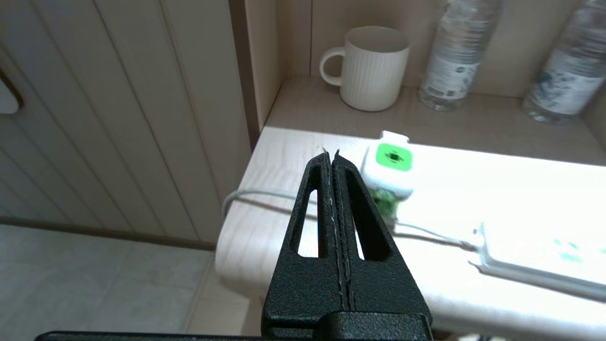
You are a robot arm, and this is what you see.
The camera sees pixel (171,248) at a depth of 108.7 cm.
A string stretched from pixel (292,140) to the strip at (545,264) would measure 29.6 cm.
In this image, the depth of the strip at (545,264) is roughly 26.7 cm.
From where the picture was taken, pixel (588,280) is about 26.1 cm away.
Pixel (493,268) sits 28.4 cm from the camera.
